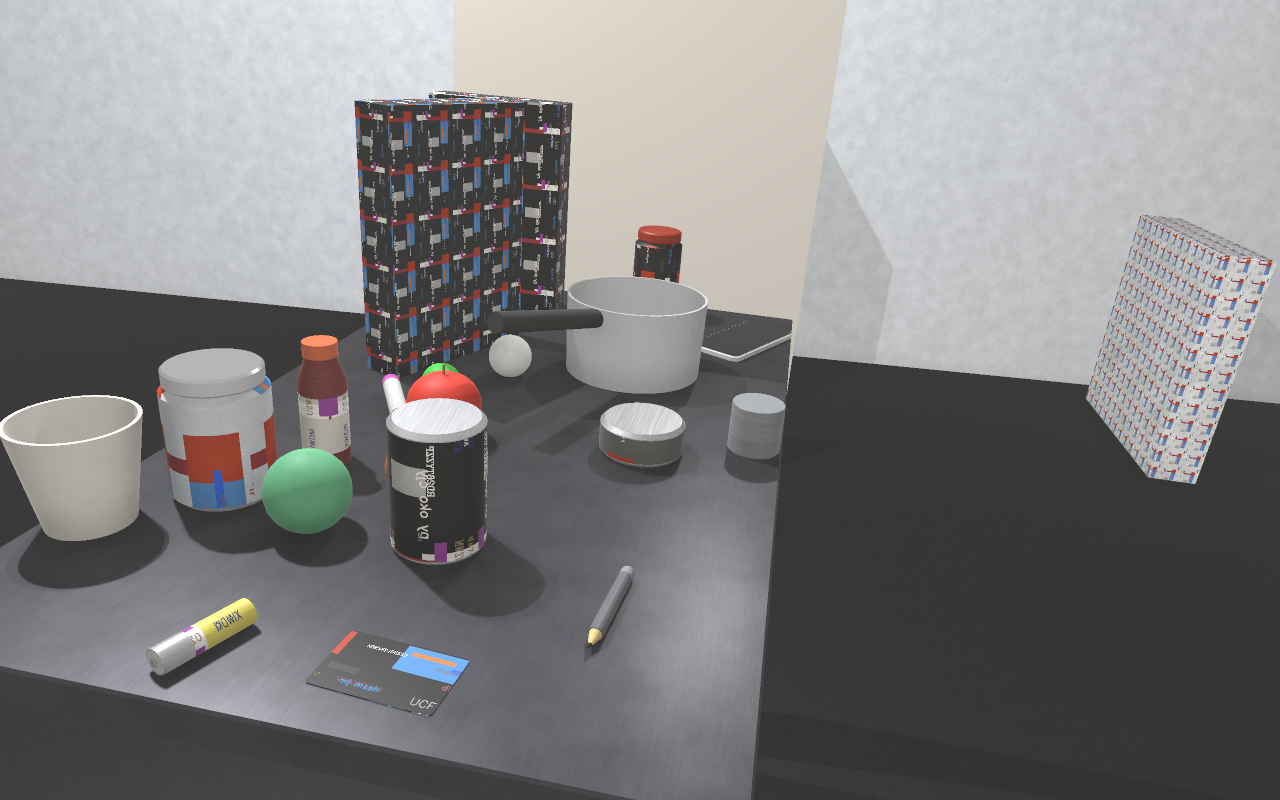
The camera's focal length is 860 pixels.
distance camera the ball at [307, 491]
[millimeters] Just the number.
646

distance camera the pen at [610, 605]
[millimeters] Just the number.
609

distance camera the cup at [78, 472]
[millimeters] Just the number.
621

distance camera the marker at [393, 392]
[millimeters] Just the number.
905

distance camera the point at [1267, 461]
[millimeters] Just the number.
3318

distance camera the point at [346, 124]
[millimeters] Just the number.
3792

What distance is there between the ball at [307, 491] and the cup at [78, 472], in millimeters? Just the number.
158

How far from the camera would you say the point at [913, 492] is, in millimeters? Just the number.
2853

